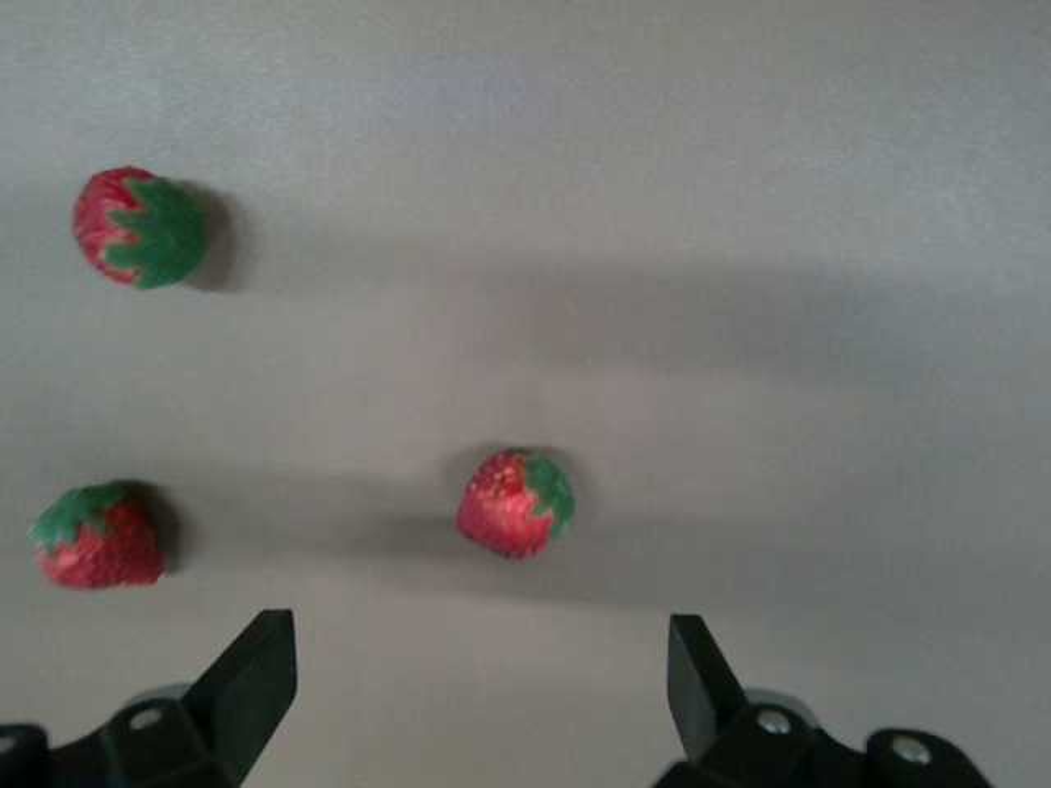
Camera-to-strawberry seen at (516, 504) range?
189 mm
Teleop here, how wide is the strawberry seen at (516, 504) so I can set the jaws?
32 mm
